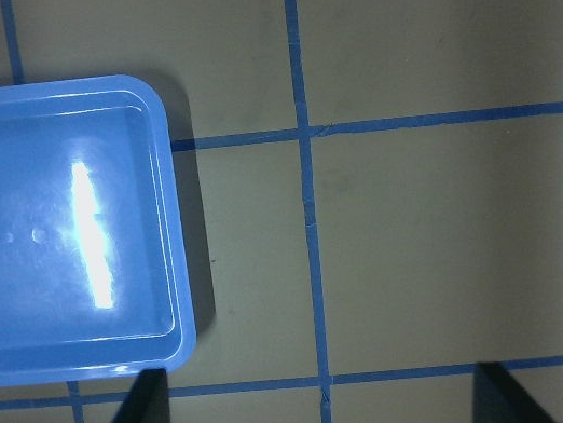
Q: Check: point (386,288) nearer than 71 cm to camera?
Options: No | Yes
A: Yes
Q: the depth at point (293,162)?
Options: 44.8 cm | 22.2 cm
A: 44.8 cm
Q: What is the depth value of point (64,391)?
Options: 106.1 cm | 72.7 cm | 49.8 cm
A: 49.8 cm
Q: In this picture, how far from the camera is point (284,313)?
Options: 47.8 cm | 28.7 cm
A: 47.8 cm
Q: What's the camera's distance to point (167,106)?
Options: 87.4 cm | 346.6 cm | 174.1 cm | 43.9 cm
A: 43.9 cm
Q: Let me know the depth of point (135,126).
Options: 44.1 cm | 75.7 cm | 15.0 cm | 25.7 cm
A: 44.1 cm
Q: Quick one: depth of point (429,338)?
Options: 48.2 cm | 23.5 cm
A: 48.2 cm
